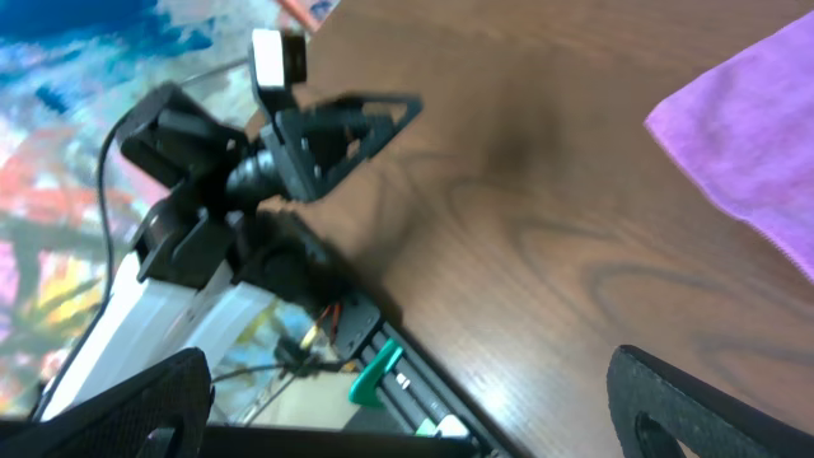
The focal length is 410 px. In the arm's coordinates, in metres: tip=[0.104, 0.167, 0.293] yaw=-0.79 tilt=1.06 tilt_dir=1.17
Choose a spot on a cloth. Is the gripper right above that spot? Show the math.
Cloth: at (730, 126)
Spot straight below the gripper: (625, 435)
Offset right in the picture ~ 0.140 m
Offset up in the picture ~ 0.240 m
Picture right, in the arm's axes = (cos(yaw), sin(yaw)) = (cos(-0.79), sin(-0.79)) = (0.704, -0.710)
Picture up, in the arm's axes = (-sin(yaw), cos(yaw)) = (0.710, 0.704)
Move = offset right * picture right + offset up * picture up = 0.140 * (0.704, -0.710) + 0.240 * (0.710, 0.704) = (0.269, 0.070) m
New position = tip + move = (0.104, 0.167) + (0.269, 0.070) = (0.373, 0.237) m
Distance to move = sqrt(0.269**2 + 0.070**2) = 0.278 m
Lined up (within 0.02 m)? 0.278 >= 0.02, so no
